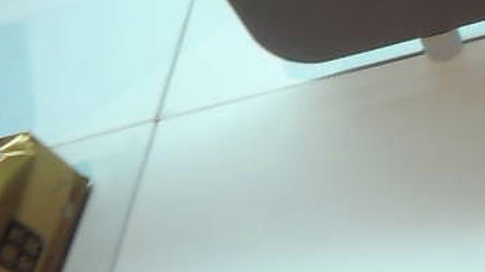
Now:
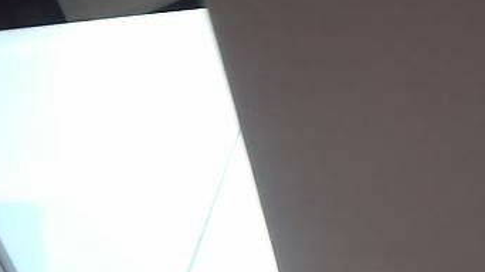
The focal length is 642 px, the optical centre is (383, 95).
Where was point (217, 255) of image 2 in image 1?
[206, 34]
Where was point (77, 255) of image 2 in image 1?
[63, 62]
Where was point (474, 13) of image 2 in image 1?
out of view
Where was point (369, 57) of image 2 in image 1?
out of view
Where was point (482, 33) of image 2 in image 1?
out of view
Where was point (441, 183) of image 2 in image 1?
out of view
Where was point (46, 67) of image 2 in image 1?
out of view
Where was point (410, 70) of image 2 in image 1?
out of view
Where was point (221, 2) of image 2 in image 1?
out of view
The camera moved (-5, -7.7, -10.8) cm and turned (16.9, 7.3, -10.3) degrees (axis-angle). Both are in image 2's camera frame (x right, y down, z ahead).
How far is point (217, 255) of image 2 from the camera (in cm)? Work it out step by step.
Match in image 1: (206, 34)
Lens distortion: small
Without the rotation = (206, 34) rotated by (-16.9, -7.3, 10.3) degrees = (109, 186)
Parallax in x = 109 − 217 = -108 px
Pixels from centre = 109 − 383 = -274 px
Depth = (focal length × move right − pixels from centre × move ahead) ÷ parallax = (642 × (-5) − (-274) × (-10.8)) ÷ (-108) = (-3210 − 2959.2) ÷ (-108) = -6169.2 ÷ (-108) = 57.1 cm
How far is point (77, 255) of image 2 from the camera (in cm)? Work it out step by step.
Match in image 1: (63, 62)
Lens distortion: small
Without the rotation = (63, 62) rotated by (-16.9, -7.3, 10.3) degrees = (-58, 187)
Parallax in x = -58 − 77 = -135 px
Pixels from centre = -58 − 383 = -441 px
Depth = (focal length × move right − pixels from centre × move ahead) ÷ parallax = (642 × (-5) − (-441) × (-10.8)) ÷ (-135) = (-3210 − 4762.8) ÷ (-135) = -7972.8 ÷ (-135) = 59.1 cm
